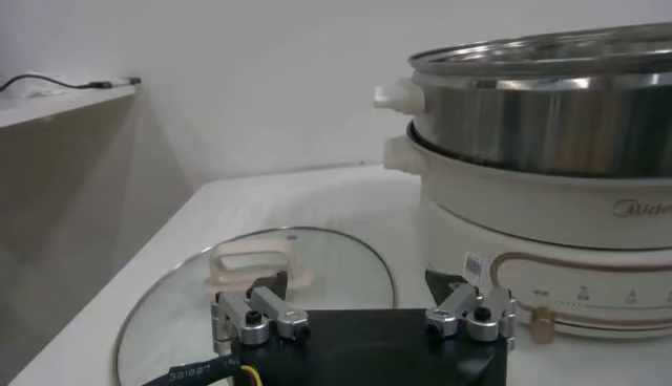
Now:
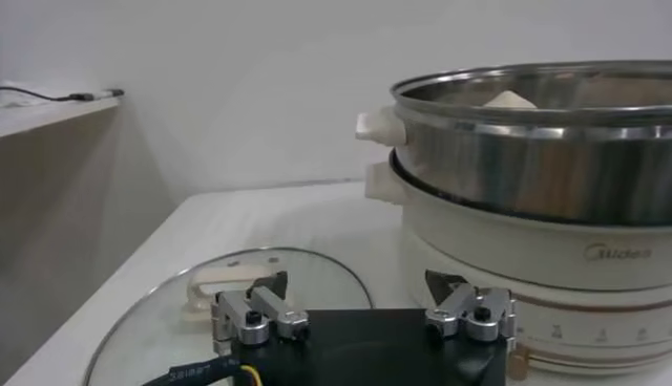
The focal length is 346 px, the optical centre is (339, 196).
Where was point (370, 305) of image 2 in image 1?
[389, 280]
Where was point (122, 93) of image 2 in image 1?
[139, 81]
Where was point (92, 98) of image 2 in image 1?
[111, 85]
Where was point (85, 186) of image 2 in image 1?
[106, 175]
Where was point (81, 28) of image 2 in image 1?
[98, 18]
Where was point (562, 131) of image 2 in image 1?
[588, 81]
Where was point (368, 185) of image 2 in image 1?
[386, 157]
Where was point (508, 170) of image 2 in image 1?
[532, 126]
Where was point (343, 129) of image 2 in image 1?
[360, 108]
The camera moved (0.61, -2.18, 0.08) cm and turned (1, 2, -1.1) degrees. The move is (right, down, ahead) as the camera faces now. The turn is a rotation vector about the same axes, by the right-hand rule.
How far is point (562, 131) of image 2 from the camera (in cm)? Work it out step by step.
In image 1: (588, 81)
Lens distortion: small
Without the rotation = (588, 81) rotated by (-1, -2, 1.1) degrees = (571, 95)
Shift in y = 95 - 131 = -36 px
Pixels from centre = 95 - 196 = -101 px
Depth = (focal length × move down - pixels from centre × move ahead) / shift = (346 × (-2.18) - (-101) × 0.08) / (-36) = (-754.28 - (-8.08)) / (-36) = -746.2 / (-36) = 20.7 cm
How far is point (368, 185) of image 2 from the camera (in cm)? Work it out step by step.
In image 1: (386, 157)
Lens distortion: small
Without the rotation = (386, 157) rotated by (-1, -2, 1.1) degrees = (374, 164)
Shift in y = 164 - 185 = -21 px
Pixels from centre = 164 - 196 = -32 px
Depth = (focal length × move down - pixels from centre × move ahead) / shift = (346 × (-2.18) - (-32) × 0.08) / (-21) = (-754.28 - (-2.56)) / (-21) = -751.72 / (-21) = 35.8 cm
